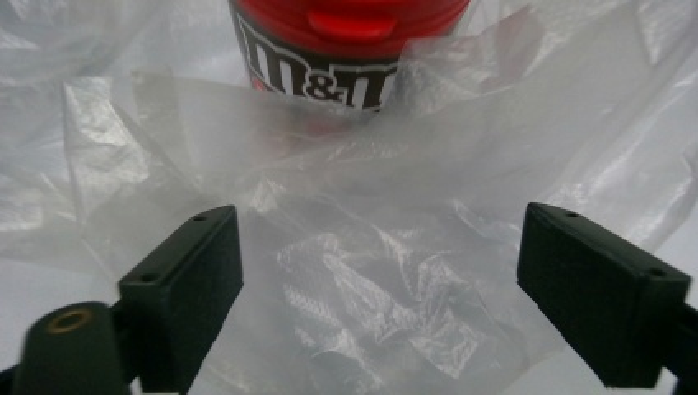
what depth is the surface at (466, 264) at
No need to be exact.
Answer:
About 13 centimeters from the camera.
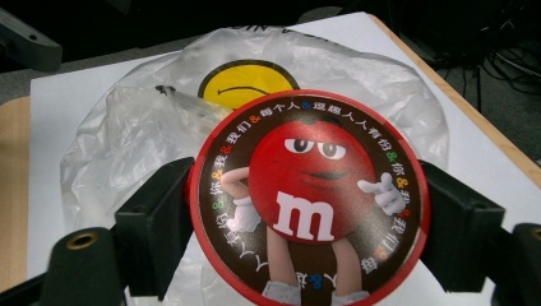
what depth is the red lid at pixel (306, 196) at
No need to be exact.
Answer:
About 8 centimeters from the camera.
